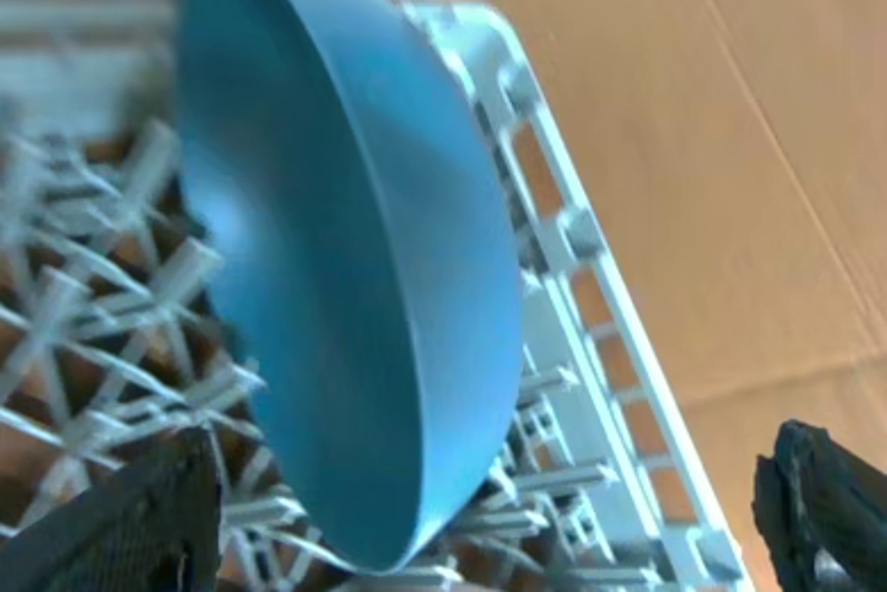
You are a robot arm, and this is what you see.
How much should the hand move in the plane normal to the approach direction to point right at the large dark blue bowl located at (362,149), in millimeters?
26mm to the left, 18mm up
i need the depth for the large dark blue bowl
Give it in millimeters.
161mm
